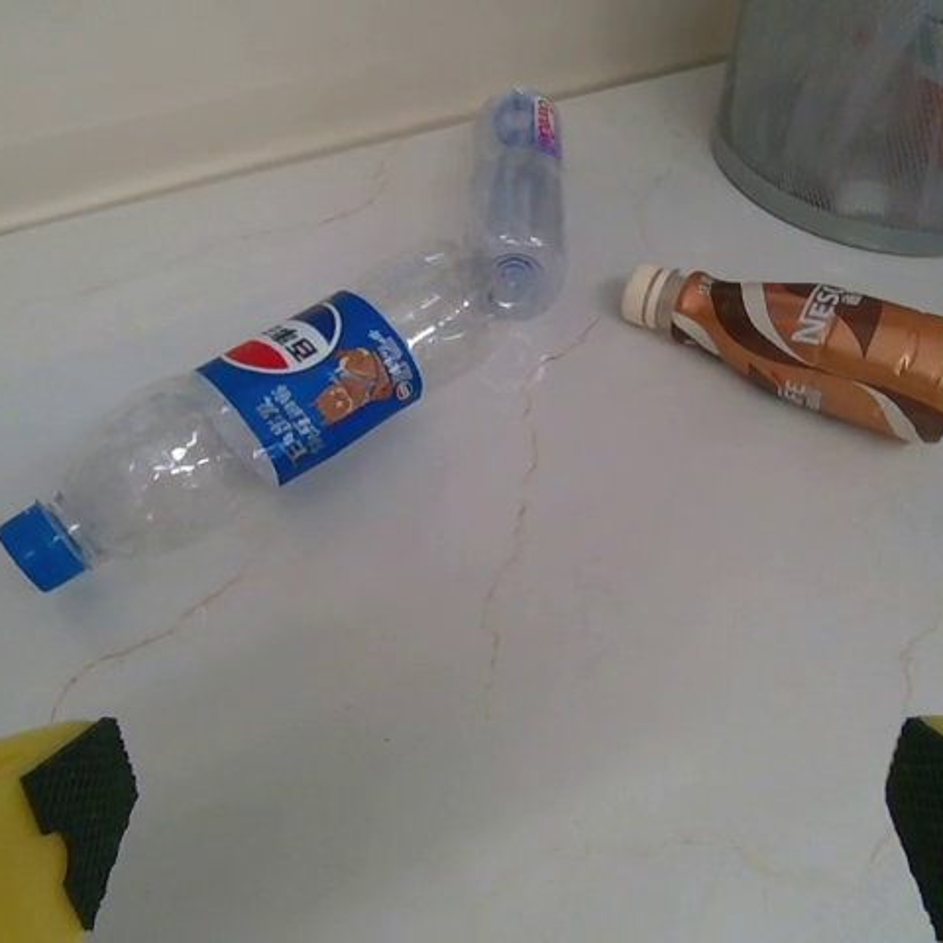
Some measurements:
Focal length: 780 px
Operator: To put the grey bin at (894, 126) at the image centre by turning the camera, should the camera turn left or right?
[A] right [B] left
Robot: A
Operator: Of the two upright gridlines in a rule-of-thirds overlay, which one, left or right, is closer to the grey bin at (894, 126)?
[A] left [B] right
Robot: B
